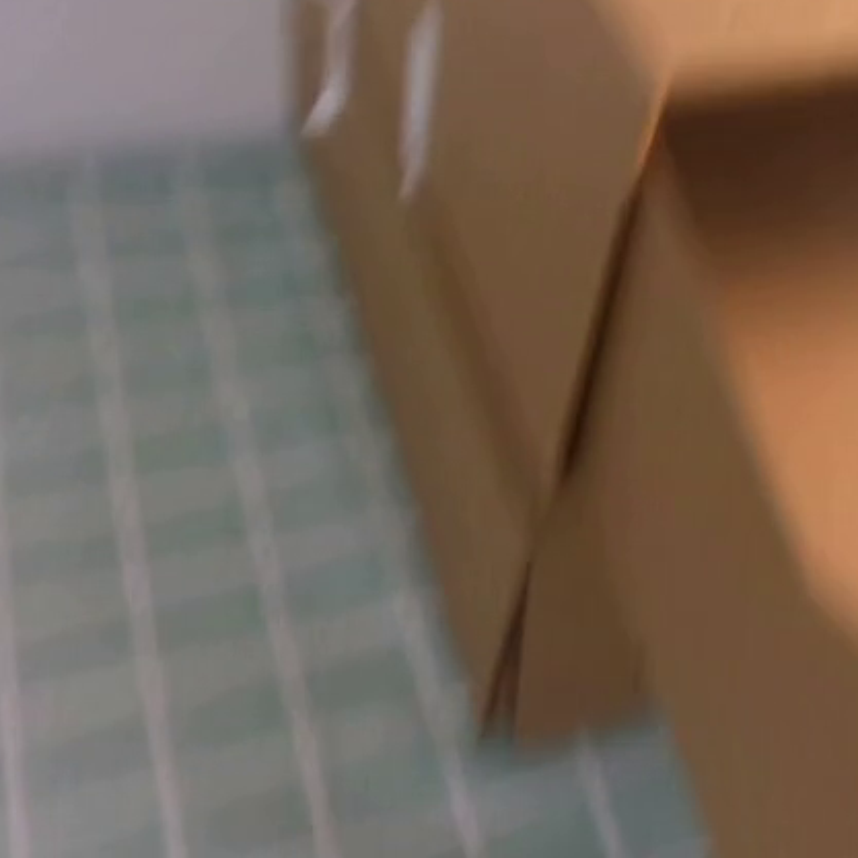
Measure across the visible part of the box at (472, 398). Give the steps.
Physical span ≈ 27.4 cm
Edges: (357, 16), (573, 731)
Apparent span = √((573 − 357)² + (731 − 16)²) = 747 px
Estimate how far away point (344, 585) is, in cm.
50.5
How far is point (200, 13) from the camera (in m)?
0.590
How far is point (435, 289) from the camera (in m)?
0.420
